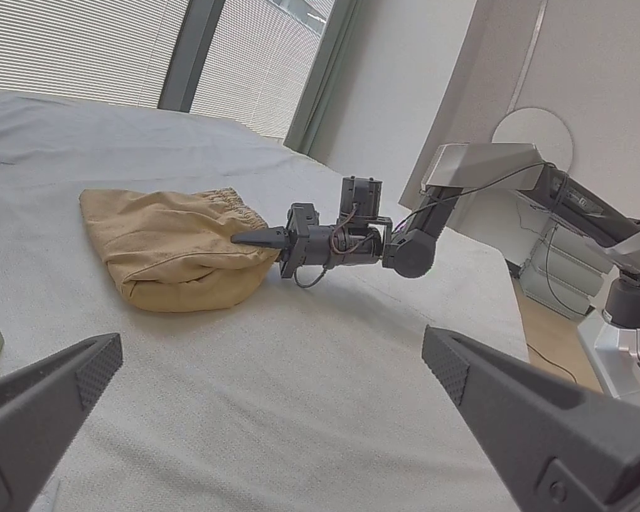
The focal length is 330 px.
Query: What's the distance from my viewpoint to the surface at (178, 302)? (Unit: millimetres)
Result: 318mm.
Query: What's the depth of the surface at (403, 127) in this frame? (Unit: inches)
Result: 79.2in.
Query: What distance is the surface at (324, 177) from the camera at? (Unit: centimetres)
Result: 120.5cm.
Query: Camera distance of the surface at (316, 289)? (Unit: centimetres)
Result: 49.8cm.
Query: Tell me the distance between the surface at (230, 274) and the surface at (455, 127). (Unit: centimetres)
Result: 267.1cm.
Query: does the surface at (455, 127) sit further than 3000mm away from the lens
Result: Nope.
